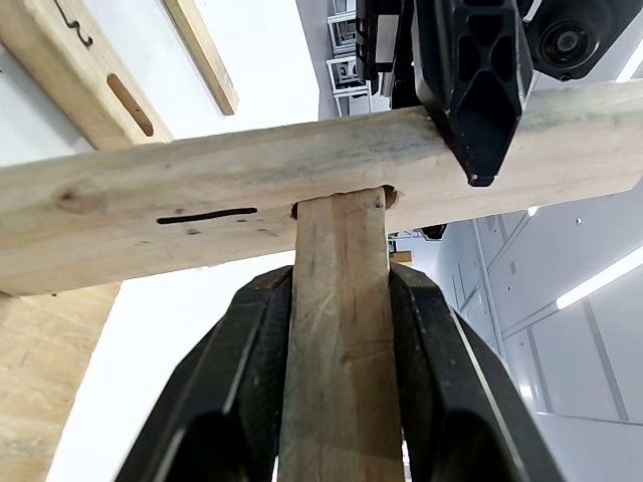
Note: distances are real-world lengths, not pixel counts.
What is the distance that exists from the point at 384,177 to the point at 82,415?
0.520 feet

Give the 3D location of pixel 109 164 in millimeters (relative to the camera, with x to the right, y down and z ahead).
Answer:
(-61, -25, 84)

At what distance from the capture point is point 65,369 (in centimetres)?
12.4

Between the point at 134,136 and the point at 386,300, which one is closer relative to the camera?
the point at 386,300

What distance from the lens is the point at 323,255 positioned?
0.088 metres

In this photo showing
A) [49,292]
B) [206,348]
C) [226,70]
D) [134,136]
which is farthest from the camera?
[226,70]

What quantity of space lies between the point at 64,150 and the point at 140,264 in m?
0.080

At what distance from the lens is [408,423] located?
65mm

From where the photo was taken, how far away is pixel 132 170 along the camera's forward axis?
0.083 m

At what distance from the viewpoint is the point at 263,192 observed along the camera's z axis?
88mm

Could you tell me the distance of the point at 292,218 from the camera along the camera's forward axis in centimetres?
10.1

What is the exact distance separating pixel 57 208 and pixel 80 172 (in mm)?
11

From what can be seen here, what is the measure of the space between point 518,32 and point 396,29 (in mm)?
56

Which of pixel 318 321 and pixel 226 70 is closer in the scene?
pixel 318 321

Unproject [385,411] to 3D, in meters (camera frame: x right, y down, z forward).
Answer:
(0.013, 0.036, 0.070)

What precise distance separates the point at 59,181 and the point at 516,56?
0.422 feet

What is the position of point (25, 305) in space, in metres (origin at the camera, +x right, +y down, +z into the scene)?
(-0.115, 0.019, 0.114)

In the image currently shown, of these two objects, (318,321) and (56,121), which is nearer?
(318,321)

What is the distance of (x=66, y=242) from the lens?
90 millimetres

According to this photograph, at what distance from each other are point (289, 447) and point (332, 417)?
0.011 m

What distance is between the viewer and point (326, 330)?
79 mm

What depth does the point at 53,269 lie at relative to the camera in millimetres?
103

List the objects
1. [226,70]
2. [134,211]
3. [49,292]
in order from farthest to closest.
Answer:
[226,70] > [49,292] > [134,211]
